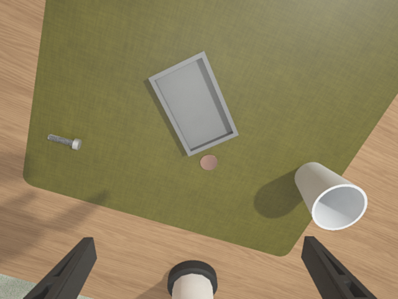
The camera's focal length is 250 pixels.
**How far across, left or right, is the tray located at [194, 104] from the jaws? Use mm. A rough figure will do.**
Left by 6 mm.

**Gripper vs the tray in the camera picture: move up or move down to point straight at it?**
Up.

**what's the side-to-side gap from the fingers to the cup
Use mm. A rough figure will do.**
Right by 190 mm.

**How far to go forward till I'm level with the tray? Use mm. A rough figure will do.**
239 mm.

